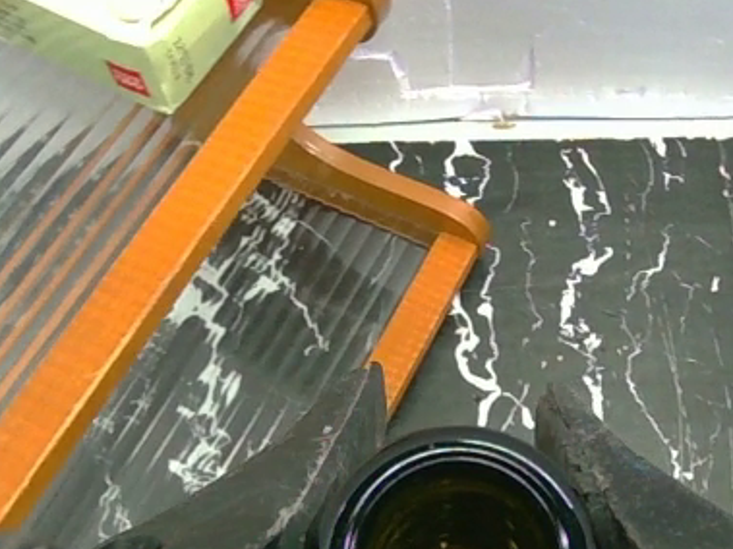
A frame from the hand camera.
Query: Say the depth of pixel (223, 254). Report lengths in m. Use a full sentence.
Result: The z-distance from the camera to pixel (223, 254) is 0.432 meters.
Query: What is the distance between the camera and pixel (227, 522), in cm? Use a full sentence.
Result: The range from the camera to pixel (227, 522) is 8.3 centimeters.
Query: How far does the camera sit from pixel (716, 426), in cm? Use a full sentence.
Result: From where the picture was taken, pixel (716, 426) is about 36.2 centimeters away.
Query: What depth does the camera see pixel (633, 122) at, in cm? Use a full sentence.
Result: Pixel (633, 122) is at a depth of 44.3 centimeters.
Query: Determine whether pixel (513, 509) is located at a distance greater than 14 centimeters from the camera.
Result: nope
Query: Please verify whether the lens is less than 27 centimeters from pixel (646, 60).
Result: nope
